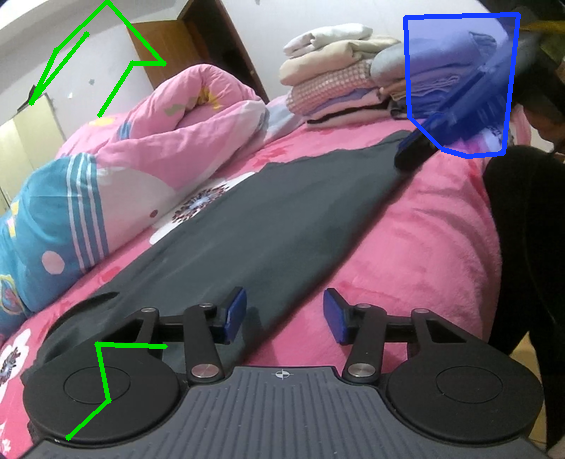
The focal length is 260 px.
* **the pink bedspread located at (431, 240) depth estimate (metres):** 0.166
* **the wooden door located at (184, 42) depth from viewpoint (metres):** 2.043
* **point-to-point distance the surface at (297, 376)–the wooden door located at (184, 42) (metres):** 2.959
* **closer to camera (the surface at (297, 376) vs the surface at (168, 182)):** surface at (297, 376)
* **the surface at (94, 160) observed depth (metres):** 0.404
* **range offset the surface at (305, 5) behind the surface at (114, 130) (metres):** 0.459
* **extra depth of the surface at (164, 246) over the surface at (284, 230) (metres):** 0.093
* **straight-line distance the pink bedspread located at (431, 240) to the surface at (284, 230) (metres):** 0.122
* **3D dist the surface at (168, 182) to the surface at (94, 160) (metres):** 0.167
